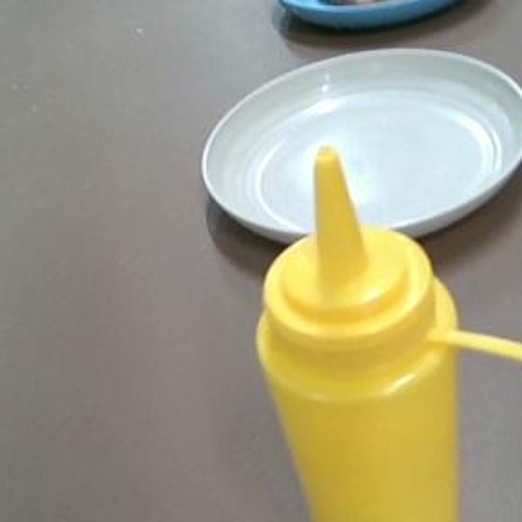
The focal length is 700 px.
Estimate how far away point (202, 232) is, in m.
0.433
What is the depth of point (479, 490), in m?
0.280
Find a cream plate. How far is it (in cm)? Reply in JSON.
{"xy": [428, 125], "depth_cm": 44.7}
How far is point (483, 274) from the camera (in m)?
0.360
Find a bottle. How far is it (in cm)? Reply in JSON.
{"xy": [359, 377], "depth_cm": 15.1}
